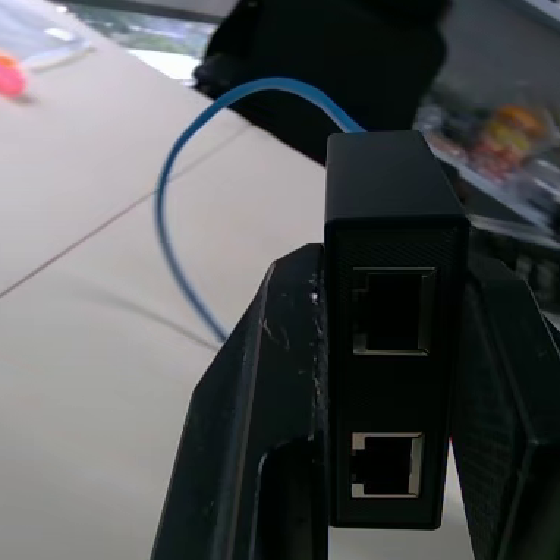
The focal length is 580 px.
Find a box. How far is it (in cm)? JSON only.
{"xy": [389, 374], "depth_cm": 8.4}
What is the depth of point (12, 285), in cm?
30.8
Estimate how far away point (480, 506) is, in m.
0.069
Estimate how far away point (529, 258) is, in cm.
20.9
